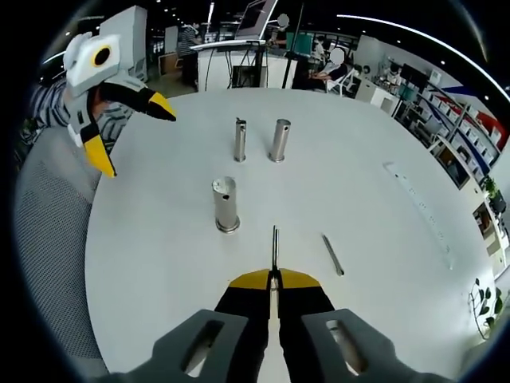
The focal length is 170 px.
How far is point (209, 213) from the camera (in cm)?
18.9
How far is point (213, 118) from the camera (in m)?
0.328
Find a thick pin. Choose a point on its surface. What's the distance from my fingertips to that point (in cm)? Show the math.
Where the fingertips would meet: pixel (270, 272), depth ~ 12.5 cm
Thick pin: pixel (225, 204), depth ~ 14.3 cm
Ahead = object depth - fingertip depth = 14.3 - 12.5 = 1.8 cm
Right of the fingertips ~ -3.9 cm
Down from the fingertips ~ -5.4 cm
Straight-line distance = sqrt(ahead**2 + right**2 + down**2) = sqrt(1.8**2 + (-3.9)**2 + (-5.4)**2) = 6.9 cm
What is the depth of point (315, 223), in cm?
19.9
